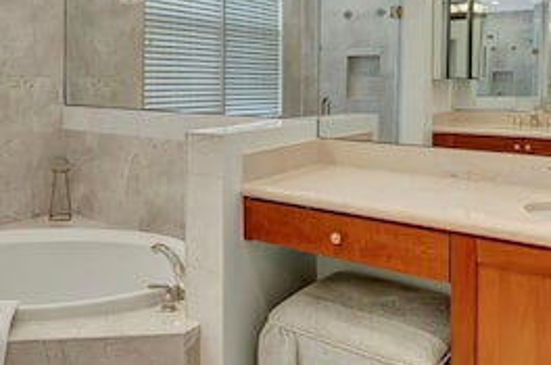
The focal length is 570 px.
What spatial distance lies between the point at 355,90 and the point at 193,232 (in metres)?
0.96

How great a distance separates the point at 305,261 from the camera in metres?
2.31

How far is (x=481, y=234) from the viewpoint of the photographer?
153cm

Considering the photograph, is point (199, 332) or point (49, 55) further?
point (49, 55)

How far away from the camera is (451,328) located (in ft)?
5.33

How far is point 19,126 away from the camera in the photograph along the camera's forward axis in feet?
9.27

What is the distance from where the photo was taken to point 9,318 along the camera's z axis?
5.63 feet

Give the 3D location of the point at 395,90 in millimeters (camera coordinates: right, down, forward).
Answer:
(453, -374, 2294)

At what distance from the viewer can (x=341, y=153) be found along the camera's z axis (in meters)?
2.32

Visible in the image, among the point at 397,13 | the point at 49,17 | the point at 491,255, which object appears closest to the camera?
the point at 491,255

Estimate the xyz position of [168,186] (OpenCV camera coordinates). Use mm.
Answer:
(-536, 11, 2763)

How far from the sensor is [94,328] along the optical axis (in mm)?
1783

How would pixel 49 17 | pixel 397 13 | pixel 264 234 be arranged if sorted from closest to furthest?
pixel 264 234
pixel 397 13
pixel 49 17

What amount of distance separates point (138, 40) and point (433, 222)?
1924mm

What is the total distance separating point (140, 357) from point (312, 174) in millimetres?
842

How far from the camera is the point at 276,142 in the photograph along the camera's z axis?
6.75 ft

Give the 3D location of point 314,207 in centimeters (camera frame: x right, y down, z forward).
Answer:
(10, 6, 177)

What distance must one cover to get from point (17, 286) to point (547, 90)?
2301mm

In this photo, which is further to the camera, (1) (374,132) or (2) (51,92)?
(2) (51,92)

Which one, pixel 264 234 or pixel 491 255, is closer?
pixel 491 255

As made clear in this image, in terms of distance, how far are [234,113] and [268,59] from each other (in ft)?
1.04

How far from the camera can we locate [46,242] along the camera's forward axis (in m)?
2.64

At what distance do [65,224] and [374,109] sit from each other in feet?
5.40
